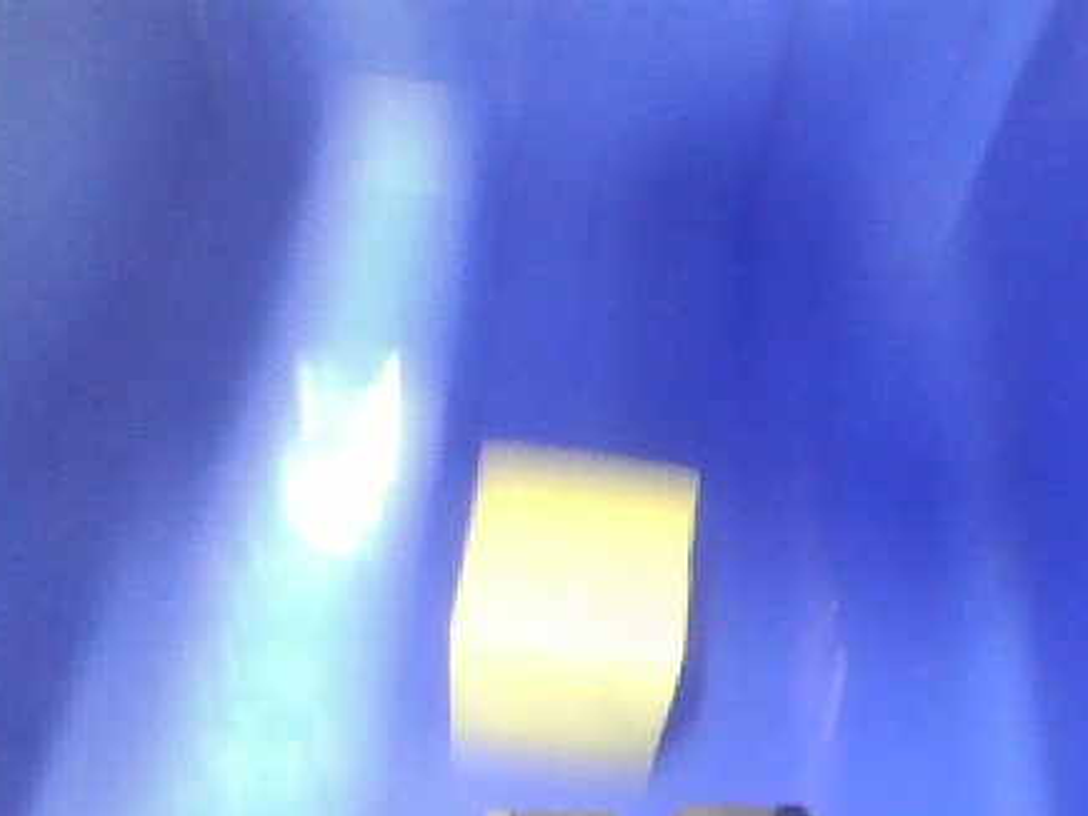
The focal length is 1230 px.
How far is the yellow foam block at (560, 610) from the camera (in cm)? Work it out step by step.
Actual size ≈ 6.0 cm
Opposite edges: (456, 596), (688, 629)
Apparent size = √((688 − 456)² + (629 − 596)²) = 234 px
Depth = focal length × actual size / apparent size = 1230 × 6.0 / 234 = 31.5 cm
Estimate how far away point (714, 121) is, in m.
0.468
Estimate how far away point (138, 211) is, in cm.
42.4
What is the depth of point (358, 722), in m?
0.349
